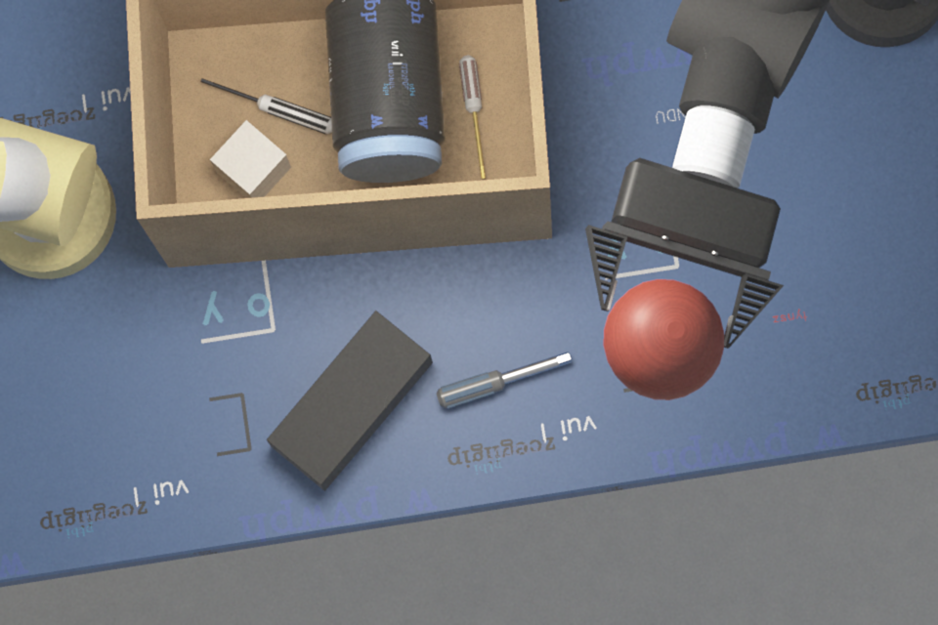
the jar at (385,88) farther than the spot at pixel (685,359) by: 0.31 m
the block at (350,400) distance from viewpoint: 2.26 m
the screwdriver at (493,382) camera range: 2.28 m
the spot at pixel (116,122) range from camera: 2.35 m
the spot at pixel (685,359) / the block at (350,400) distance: 0.45 m
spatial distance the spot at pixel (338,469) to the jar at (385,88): 0.30 m
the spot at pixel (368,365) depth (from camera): 2.26 m
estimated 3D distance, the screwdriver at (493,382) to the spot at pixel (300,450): 0.16 m
